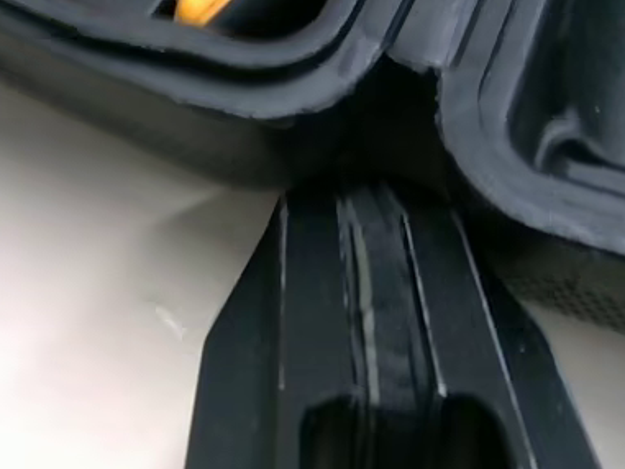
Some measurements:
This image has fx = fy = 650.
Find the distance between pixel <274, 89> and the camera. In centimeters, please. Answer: The depth is 6.4 cm.
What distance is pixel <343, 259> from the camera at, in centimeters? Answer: Close to 6.4 cm.
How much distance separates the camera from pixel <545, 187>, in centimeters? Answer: Looks like 6.1 cm.
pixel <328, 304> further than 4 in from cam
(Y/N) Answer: N
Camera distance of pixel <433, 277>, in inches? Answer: Estimated at 2.5 in.
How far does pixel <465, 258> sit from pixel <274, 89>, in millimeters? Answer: 26 mm or so.
